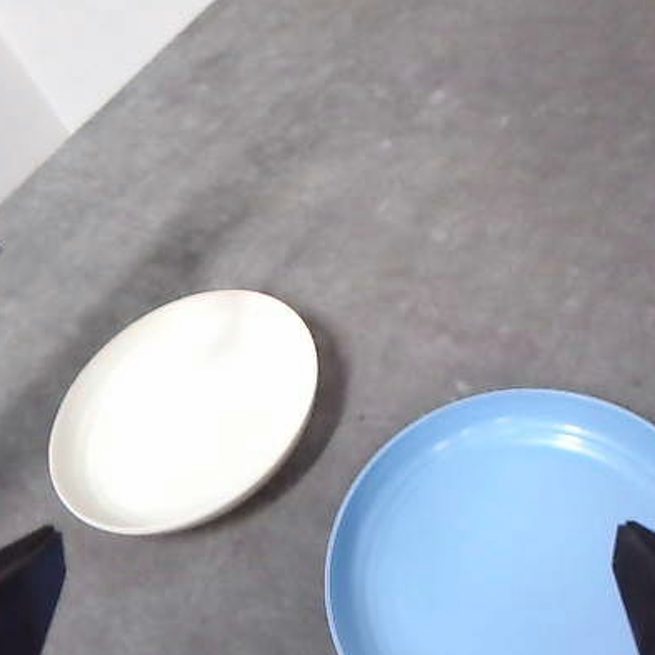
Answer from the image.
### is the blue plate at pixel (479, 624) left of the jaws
No.

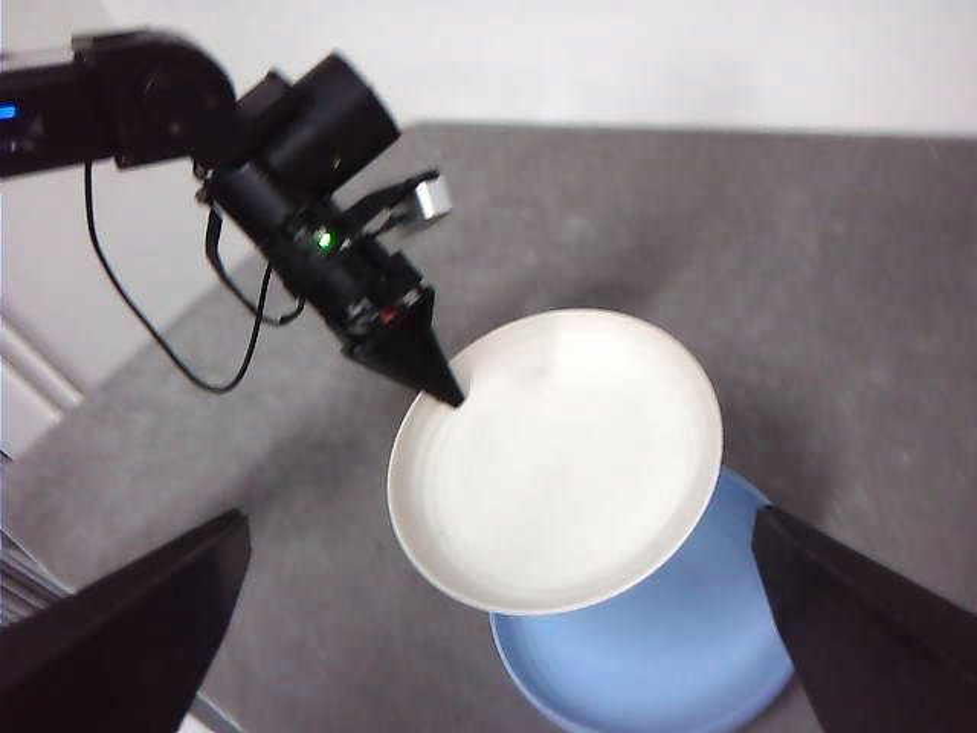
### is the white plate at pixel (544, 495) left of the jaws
No.

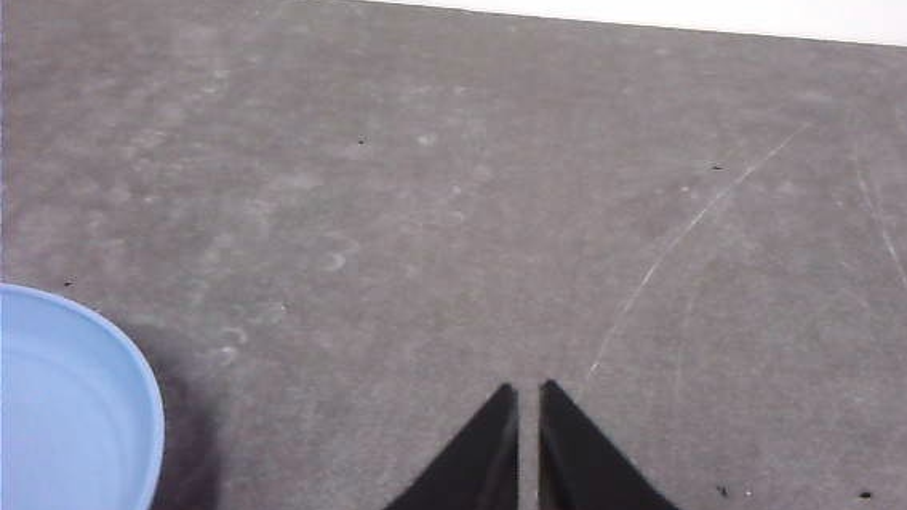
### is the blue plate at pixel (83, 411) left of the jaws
Yes.

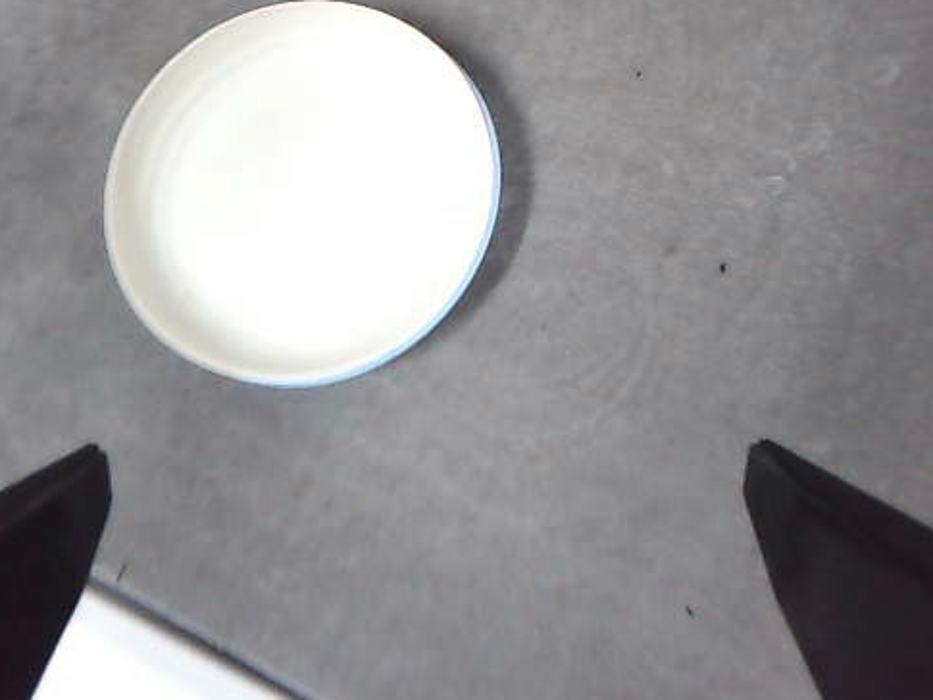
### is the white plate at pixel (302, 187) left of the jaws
Yes.

